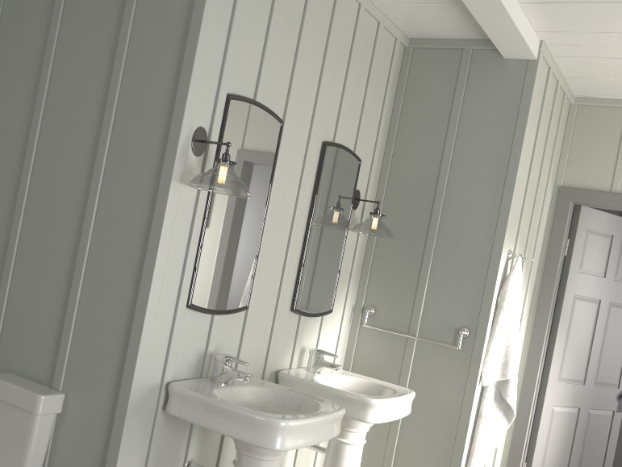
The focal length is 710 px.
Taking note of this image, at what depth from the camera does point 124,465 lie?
2.54m

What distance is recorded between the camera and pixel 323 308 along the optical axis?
3.69m

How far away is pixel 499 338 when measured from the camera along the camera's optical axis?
3748mm

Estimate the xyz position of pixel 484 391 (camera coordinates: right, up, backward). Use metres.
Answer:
(0.92, -0.84, -3.82)

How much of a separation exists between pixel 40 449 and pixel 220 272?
0.95 m

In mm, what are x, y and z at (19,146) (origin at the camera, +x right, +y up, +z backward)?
(-1214, 363, -2952)

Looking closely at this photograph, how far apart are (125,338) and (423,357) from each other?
184 cm

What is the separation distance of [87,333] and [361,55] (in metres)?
1.96

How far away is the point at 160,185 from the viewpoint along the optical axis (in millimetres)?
2553

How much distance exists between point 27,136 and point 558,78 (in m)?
2.93

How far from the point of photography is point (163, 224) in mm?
2528

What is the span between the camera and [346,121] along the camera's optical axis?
3.63 m

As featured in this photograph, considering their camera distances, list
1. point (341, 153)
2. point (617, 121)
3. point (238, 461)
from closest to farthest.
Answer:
point (238, 461) → point (341, 153) → point (617, 121)

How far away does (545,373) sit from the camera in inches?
180

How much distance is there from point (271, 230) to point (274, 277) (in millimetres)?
230

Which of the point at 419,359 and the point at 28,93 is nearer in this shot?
the point at 28,93

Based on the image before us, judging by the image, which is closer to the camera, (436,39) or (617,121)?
(436,39)

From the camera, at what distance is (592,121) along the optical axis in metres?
4.57

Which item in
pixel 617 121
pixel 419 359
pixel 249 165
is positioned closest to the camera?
pixel 249 165

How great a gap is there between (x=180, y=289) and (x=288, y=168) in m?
0.84

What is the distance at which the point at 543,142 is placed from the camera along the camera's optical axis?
4164mm

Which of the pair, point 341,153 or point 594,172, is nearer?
point 341,153

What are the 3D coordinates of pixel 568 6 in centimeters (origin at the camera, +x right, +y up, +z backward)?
(115, 102, -324)
